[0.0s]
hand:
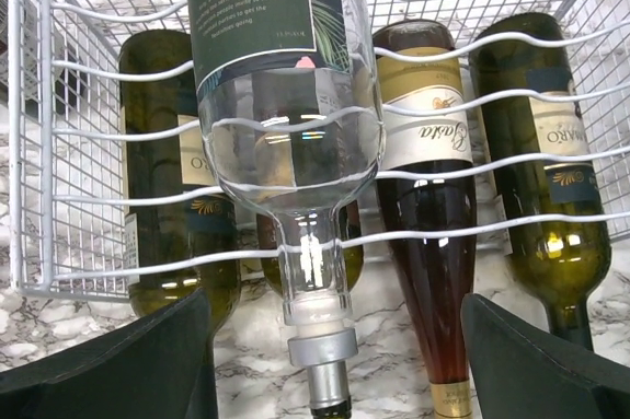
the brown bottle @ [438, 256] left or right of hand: right
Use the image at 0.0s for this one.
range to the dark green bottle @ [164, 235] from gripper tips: 171 millimetres
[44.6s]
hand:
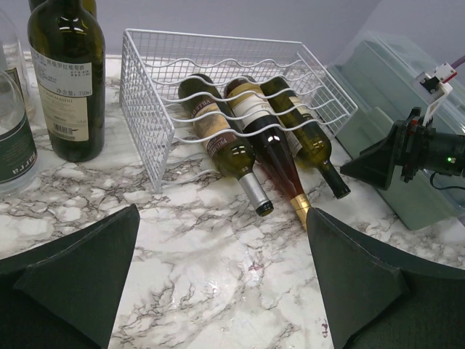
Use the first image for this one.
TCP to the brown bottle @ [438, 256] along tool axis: 110 millimetres
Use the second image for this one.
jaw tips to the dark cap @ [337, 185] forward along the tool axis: 251 millimetres
